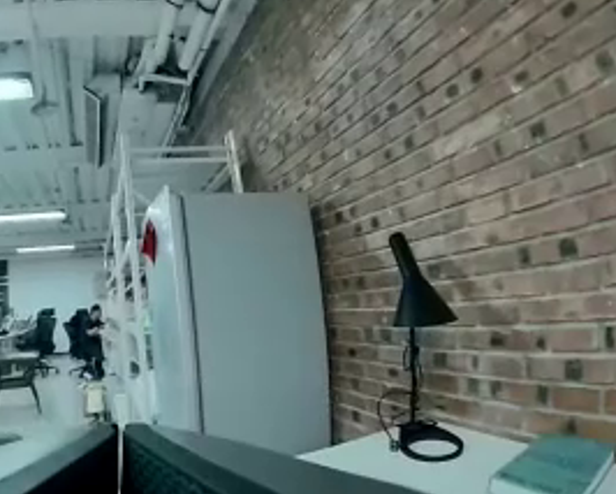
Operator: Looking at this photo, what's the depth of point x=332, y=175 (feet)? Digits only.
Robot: 4.4
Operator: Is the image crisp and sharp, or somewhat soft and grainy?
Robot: Somewhat soft and grainy
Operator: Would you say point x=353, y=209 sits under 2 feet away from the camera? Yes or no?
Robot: no
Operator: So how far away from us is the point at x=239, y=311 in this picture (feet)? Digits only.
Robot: 3.7
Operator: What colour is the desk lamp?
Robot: The desk lamp is black.
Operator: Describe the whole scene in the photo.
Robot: This is an indoor space that looks like an office, with a brick wall on the right and a desk lamp on a white surface in front of it. A tall, pale, fridge-like unit stands near the middle, beside a white metal frame. In the background on the left, a person sits among office chairs under bright ceiling lights.
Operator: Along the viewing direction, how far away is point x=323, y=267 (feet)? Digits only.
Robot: 4.7
